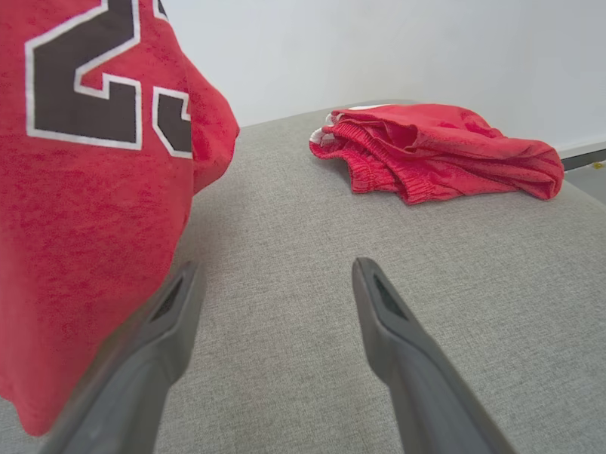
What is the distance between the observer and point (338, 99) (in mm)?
708

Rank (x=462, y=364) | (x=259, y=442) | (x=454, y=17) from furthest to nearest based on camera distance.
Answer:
(x=454, y=17) > (x=462, y=364) > (x=259, y=442)

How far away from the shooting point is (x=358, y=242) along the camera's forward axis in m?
0.27

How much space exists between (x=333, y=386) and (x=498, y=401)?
83 mm

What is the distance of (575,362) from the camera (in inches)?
7.54

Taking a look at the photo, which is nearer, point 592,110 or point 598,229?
point 598,229

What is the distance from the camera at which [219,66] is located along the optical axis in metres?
0.63

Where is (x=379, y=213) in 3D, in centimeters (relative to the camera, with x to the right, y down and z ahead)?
(6.1, -1.1, 29.4)

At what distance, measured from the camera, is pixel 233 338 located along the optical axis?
213mm

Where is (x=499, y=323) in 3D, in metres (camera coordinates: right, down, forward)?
(0.115, 0.056, 0.212)

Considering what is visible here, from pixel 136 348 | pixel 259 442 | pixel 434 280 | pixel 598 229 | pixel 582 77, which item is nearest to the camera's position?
pixel 136 348

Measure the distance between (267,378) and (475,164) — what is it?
0.742ft

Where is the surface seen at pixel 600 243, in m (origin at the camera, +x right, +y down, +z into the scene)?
(0.209, 0.011, 0.260)

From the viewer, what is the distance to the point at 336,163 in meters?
0.37

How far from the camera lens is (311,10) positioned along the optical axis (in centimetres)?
63.0

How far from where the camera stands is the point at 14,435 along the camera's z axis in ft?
0.57

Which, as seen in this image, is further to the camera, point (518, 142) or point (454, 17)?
point (454, 17)

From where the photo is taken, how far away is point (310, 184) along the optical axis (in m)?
0.34

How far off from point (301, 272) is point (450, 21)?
65.4 centimetres

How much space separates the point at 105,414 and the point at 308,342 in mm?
158

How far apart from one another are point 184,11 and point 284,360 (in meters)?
0.58

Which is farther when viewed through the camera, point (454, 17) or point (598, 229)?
point (454, 17)

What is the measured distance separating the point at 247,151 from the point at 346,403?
0.30 meters
